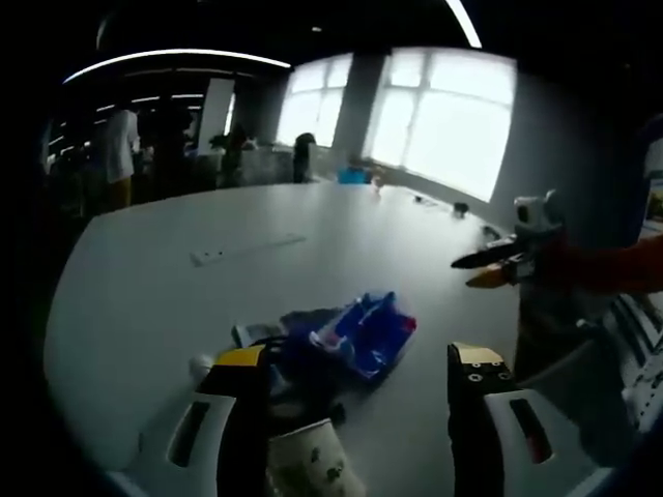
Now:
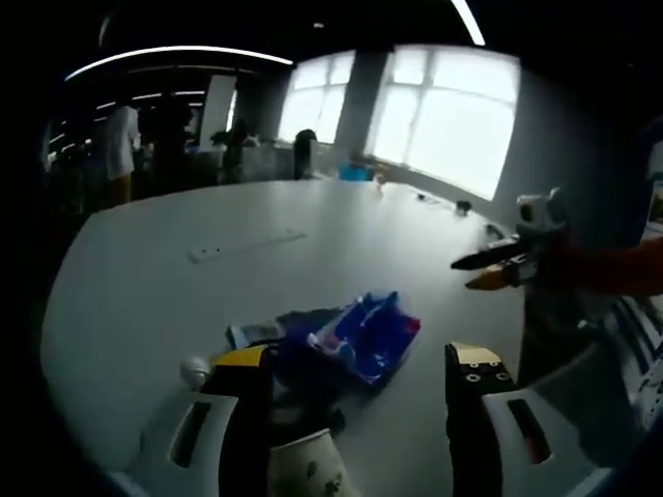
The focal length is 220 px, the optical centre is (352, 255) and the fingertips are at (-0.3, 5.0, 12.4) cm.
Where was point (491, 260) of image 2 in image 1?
[490, 259]
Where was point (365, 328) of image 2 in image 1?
[363, 326]
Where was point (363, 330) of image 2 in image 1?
[361, 328]
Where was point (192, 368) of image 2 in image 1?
[201, 364]
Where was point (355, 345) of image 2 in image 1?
[354, 342]
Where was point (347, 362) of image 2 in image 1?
[346, 358]
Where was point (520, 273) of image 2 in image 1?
[518, 272]
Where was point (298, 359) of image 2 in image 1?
[301, 356]
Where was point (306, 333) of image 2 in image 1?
[307, 332]
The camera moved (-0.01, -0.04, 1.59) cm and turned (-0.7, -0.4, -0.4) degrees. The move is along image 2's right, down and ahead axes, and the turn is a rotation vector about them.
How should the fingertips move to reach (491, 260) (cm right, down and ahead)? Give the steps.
Match in image 1: (490, 259)
Lens distortion: too large to triangulate
Estimated depth ≈ 27.9 cm
Right of the camera ≈ 20.5 cm
Down from the camera ≈ 0.8 cm
From the fingertips = (right, down, depth) - fingertips = (20.5, 0.8, 27.9) - (-0.3, 5.0, 12.4) = (20.8, -4.2, 15.5) cm
Between the fingers? no
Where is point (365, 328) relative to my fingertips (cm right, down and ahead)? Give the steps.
Match in image 1: (363, 326)
Lens distortion: small
Corrected for the turn = (363, 326) rotated by (0.7, 0.4, 0.4) degrees = (364, 323)
Disparity in y = 323 - 328 = -5 px, too small to triangulate
Estimated depth ≈ 25.7 cm
Right of the camera ≈ 1.5 cm
Down from the camera ≈ 8.9 cm
From the fingertips = (right, down, depth) - fingertips = (1.5, 8.9, 25.7) - (-0.3, 5.0, 12.4) = (1.8, 3.9, 13.3) cm
Between the fingers? no
